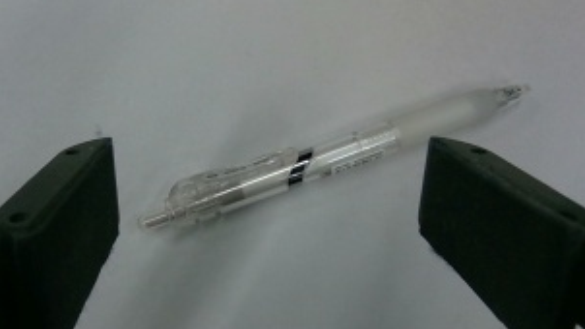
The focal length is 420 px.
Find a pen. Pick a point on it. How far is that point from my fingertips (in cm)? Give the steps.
Where the fingertips would meet: at (271, 159), depth ≈ 11.4 cm
Pen: at (214, 192), depth ≈ 14.7 cm
Forward = object depth - fingertip depth = 14.7 - 11.4 = 3.3 cm
Right of the fingertips ≈ -1.7 cm
Down from the fingertips ≈ 1.4 cm
Total distance = √(forward² + right² + down²) = √(3.3² + (-1.7)² + 1.4²) = 4.0 cm
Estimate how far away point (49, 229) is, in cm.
6.8
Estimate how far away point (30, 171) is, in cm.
15.5
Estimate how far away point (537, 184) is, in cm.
7.4
